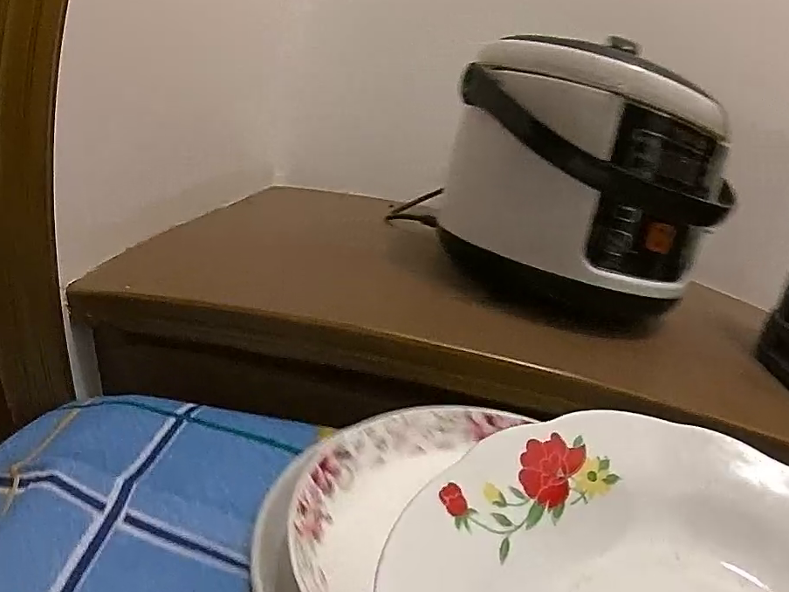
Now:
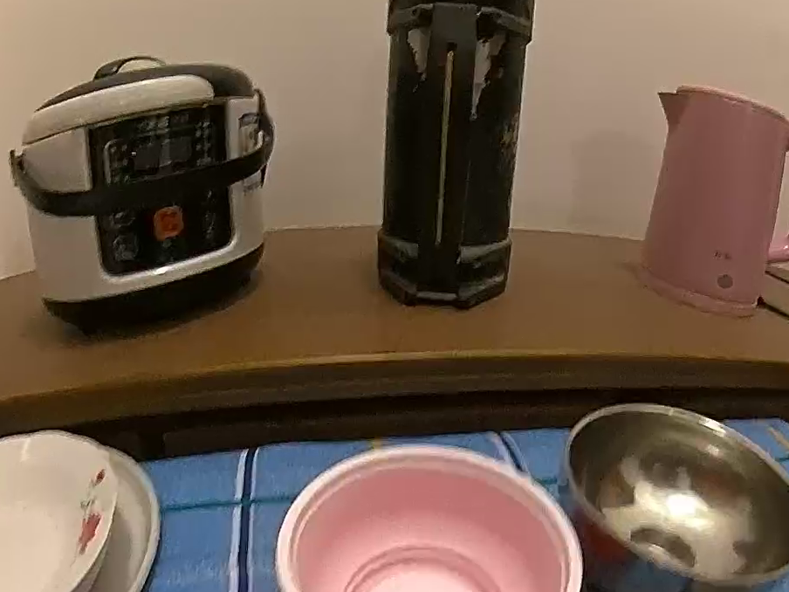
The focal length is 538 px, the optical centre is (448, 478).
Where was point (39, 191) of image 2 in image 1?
[539, 131]
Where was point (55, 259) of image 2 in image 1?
[519, 212]
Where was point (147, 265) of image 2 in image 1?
[620, 268]
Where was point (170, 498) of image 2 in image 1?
hidden
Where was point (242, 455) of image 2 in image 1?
hidden
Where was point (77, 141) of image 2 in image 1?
[611, 106]
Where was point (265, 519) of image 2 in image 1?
hidden
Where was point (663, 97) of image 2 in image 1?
out of view
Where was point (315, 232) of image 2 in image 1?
hidden
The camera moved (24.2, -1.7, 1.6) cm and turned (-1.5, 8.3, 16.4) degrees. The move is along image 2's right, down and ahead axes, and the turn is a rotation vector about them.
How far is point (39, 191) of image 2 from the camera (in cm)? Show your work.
Match in image 1: (539, 131)
Lens distortion: too large to triangulate
Depth by eye ≈ 25.6 cm
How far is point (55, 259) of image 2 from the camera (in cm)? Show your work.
Match in image 1: (519, 212)
Lens distortion: too large to triangulate
Depth by eye ≈ 29.6 cm
